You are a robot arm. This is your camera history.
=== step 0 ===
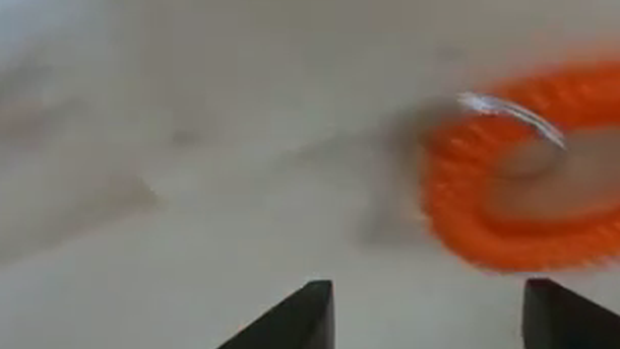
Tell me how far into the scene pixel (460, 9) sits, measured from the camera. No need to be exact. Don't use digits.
Ten centimetres
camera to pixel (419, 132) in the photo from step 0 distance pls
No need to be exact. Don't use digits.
Twelve centimetres
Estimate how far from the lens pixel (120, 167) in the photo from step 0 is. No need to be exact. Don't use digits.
Thirteen centimetres
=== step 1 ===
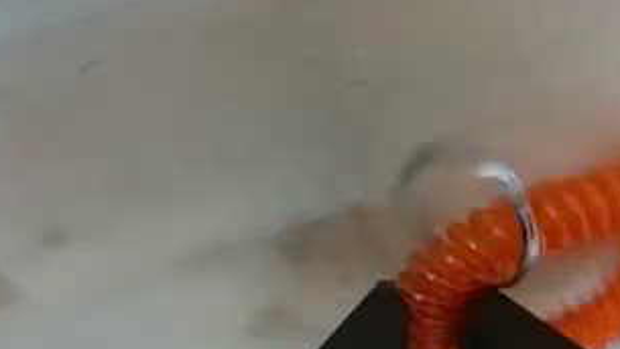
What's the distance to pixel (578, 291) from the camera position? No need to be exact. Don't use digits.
Eleven centimetres
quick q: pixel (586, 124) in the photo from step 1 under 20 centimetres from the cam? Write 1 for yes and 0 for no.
1
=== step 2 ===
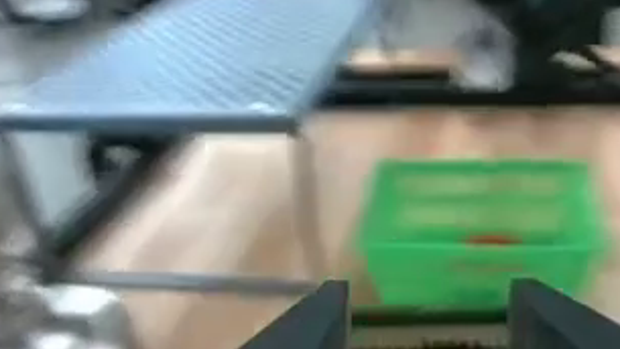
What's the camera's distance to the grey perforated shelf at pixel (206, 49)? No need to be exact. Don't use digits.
Fifty-three centimetres
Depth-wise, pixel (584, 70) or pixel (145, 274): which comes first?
Pixel (145, 274)
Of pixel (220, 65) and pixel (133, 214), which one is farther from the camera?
Pixel (133, 214)
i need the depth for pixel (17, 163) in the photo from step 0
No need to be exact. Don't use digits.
Thirteen centimetres
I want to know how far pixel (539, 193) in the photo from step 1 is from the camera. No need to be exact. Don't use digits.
Ten centimetres
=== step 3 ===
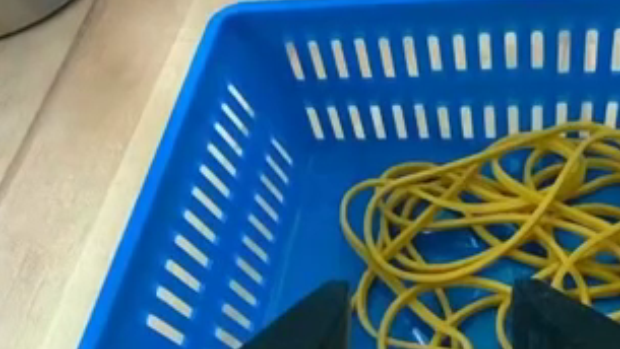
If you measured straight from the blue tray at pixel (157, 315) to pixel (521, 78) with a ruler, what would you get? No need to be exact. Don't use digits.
Eleven centimetres
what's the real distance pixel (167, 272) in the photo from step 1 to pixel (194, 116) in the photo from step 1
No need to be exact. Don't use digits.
Three centimetres
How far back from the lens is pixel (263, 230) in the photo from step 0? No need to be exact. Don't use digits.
Fourteen centimetres
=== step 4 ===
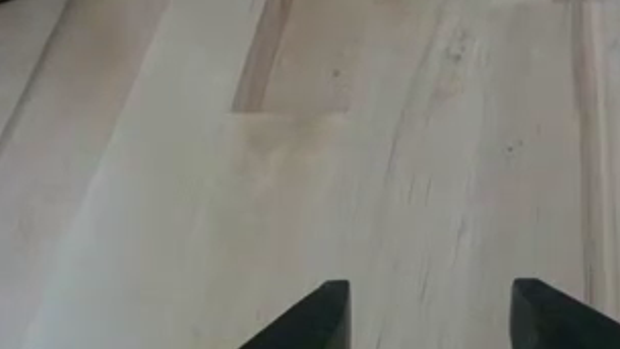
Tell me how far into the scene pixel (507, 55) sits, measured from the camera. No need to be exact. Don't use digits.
Twenty-one centimetres
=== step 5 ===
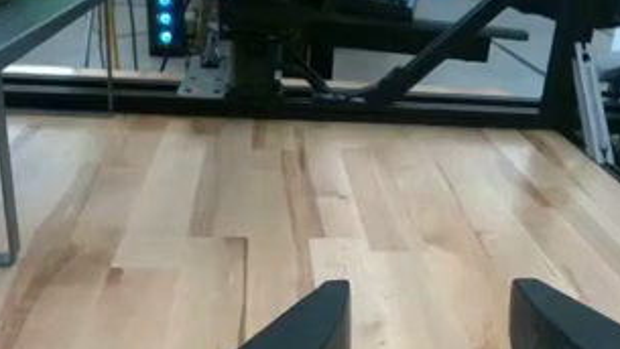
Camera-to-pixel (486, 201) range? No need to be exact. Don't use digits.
Fifty-seven centimetres
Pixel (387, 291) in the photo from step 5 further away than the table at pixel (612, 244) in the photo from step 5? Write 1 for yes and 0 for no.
0
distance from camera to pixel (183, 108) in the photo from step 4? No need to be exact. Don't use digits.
Twenty-four centimetres
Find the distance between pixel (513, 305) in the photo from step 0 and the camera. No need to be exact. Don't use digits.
Fifteen centimetres
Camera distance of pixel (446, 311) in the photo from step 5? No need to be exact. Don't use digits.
Forty-one centimetres
